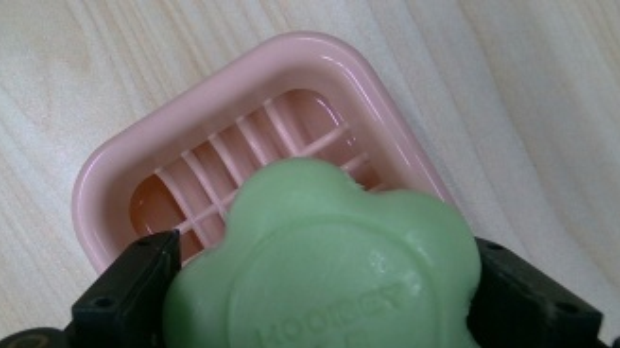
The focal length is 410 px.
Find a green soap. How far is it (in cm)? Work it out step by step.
Location: (314, 311)
Edge pixels: (165, 306), (467, 306)
Size in the image = 467 - 165 = 302 px
Actual size ≈ 5.4 cm
Depth = focal length * actual size / size in the image = 410 * 5.4 / 302 = 7.3 cm
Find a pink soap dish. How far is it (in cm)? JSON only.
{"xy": [295, 101], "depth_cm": 11.3}
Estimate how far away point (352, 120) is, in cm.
10.3
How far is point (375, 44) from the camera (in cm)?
12.9
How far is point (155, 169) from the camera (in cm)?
11.1
